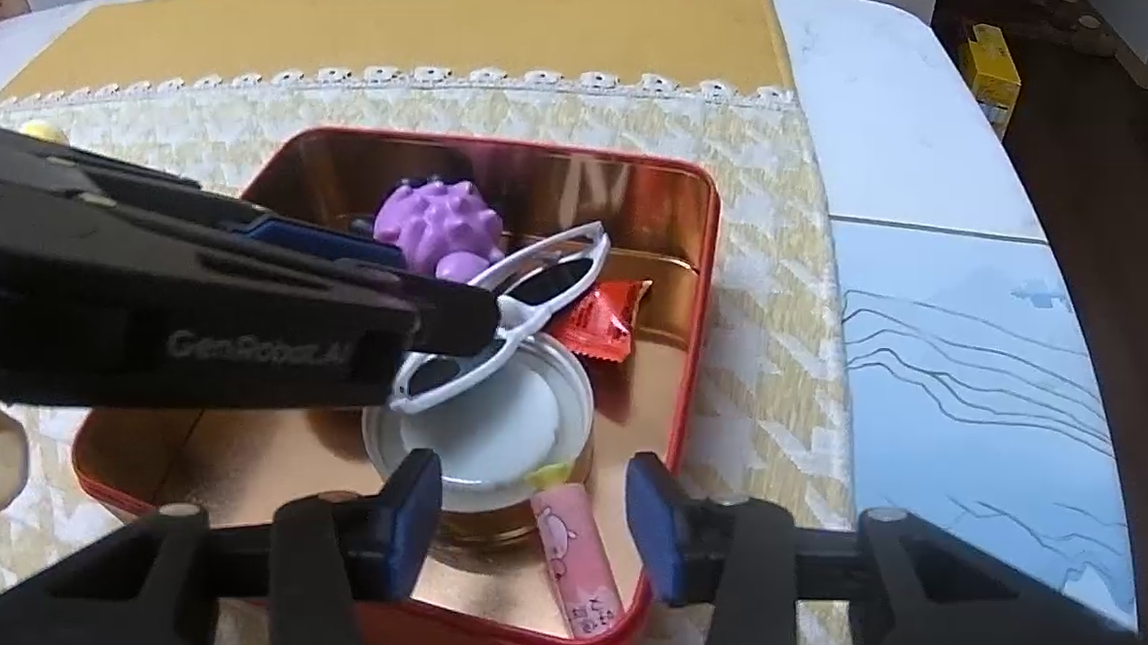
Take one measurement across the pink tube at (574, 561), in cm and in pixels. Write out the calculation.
Actual size ≈ 1.7 cm
Opposite edges: (546, 571), (605, 552)
Size in pixels = sqrt((605 - 546)^2 + (571 - 552)^2) = 62 px
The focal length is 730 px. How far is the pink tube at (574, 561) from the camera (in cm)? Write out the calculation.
Depth = focal length * actual size / size in pixels = 730 * 1.7 / 62 = 20.0 cm
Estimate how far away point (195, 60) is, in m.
0.491
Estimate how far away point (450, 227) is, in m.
0.265
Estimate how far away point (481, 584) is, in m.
0.216
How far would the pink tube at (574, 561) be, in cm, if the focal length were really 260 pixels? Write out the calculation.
Depth = focal length * actual size / size in pixels = 260 * 1.7 / 62 = 7.1 cm
